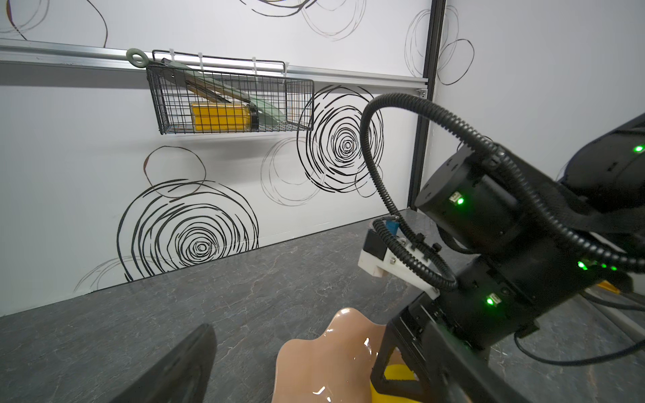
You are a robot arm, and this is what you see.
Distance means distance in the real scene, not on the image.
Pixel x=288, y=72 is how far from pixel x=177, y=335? roughly 55.2cm
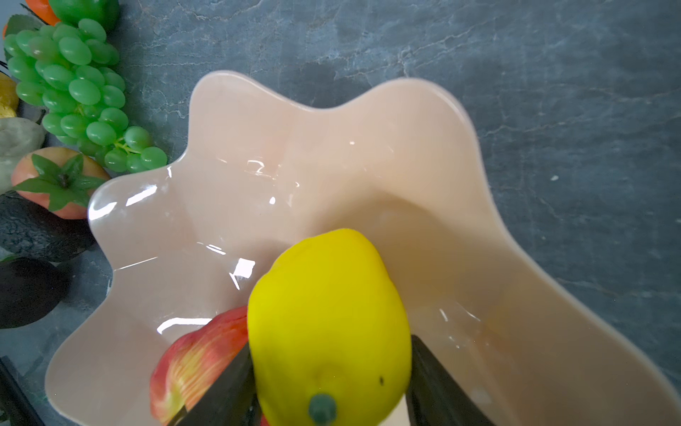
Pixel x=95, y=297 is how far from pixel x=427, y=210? roughly 31.7cm
